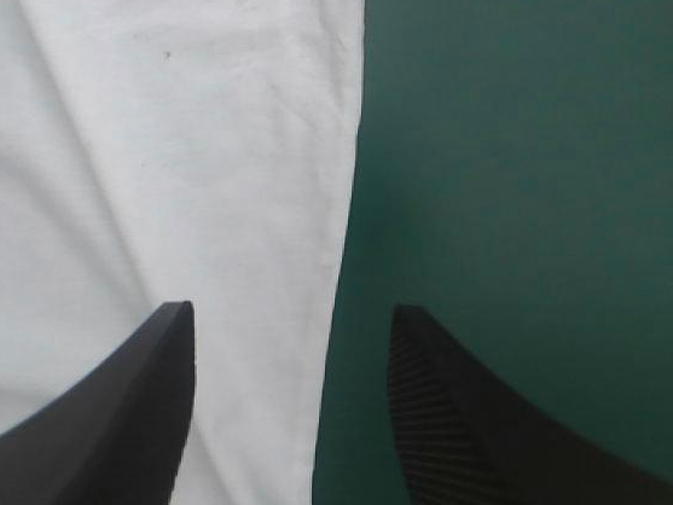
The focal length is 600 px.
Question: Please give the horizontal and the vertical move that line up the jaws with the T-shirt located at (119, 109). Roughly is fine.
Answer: Left: 8cm, up: 1cm.

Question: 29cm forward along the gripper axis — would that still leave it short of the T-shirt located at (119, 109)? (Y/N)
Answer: N.

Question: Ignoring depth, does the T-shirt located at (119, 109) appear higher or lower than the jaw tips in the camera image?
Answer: Higher.

